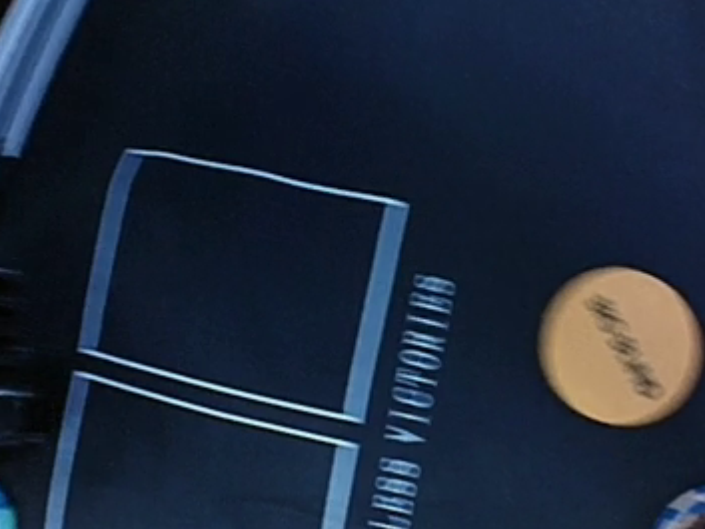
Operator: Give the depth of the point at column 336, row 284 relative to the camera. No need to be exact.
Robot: Maybe 21 cm.
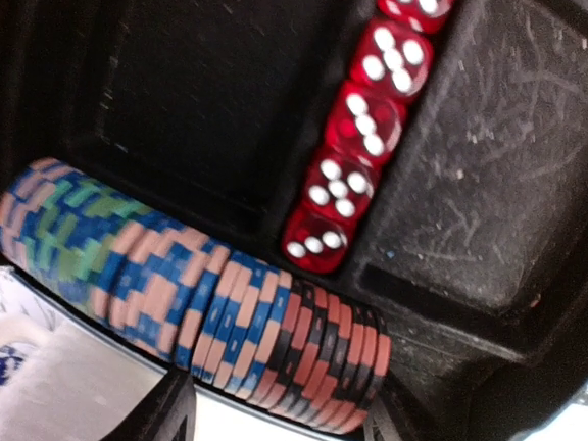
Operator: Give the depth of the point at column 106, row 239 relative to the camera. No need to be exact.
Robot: Maybe 8 cm.
